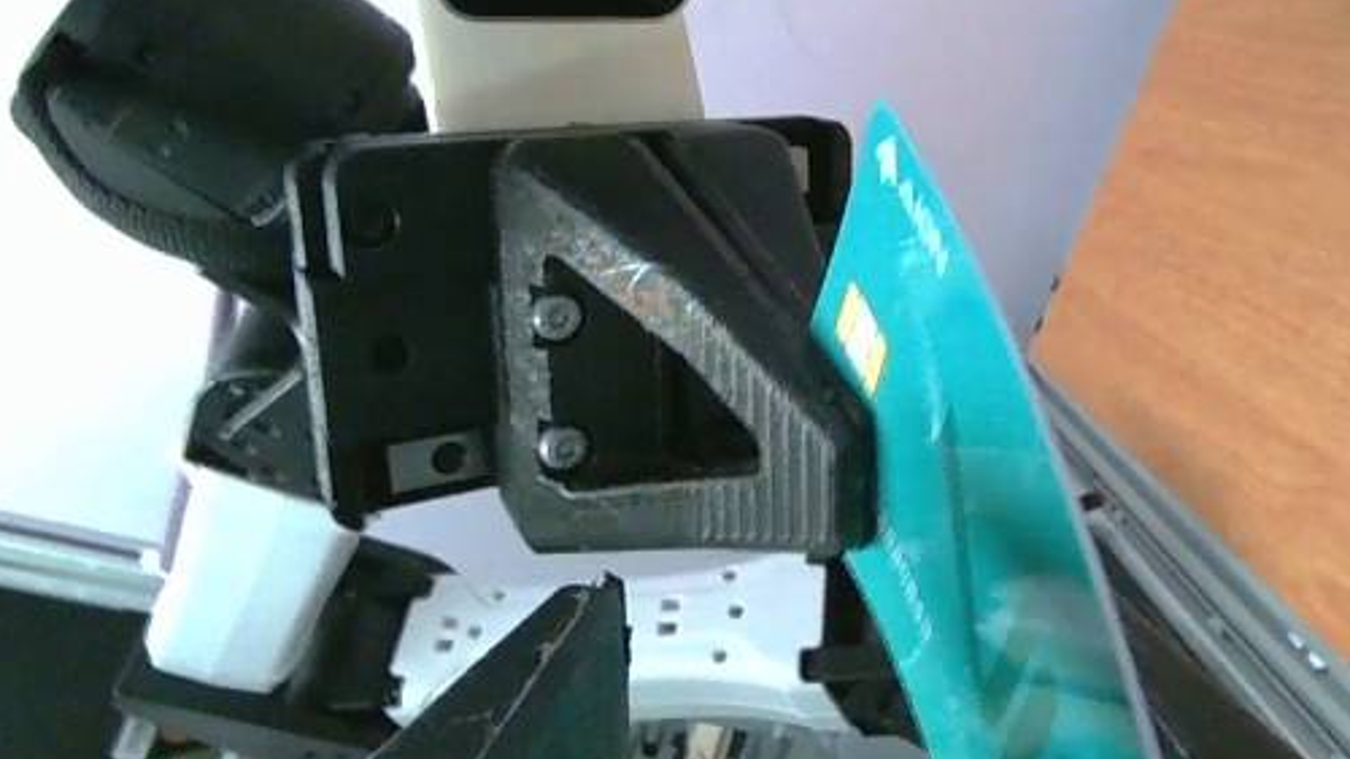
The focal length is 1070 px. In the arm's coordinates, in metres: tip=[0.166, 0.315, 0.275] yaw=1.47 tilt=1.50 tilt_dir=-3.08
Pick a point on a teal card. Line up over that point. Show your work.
Teal card: at (986, 595)
Where the gripper would land: (968, 677)
Error right in the picture ≈ 0.008 m
Error up in the picture ≈ 0.003 m
Picture right, in the arm's axes = (cos(yaw), sin(yaw)) = (cos(1.47), sin(1.47)) = (0.101, 0.995)
Picture up, in the arm's axes = (-sin(yaw), cos(yaw)) = (-0.995, 0.101)
Move = error right × picture right + error up × picture up = 0.008 × (0.101, 0.995) + 0.003 × (-0.995, 0.101) = (-0.002, 0.008) m
Target = tip + move = (0.166, 0.315) + (-0.002, 0.008) = (0.164, 0.323) m
Distance to move = √((-0.002)² + 0.008²) = 0.008 m
Lined up before the move (within 0.02 m)? 0.008 < 0.02, so yes
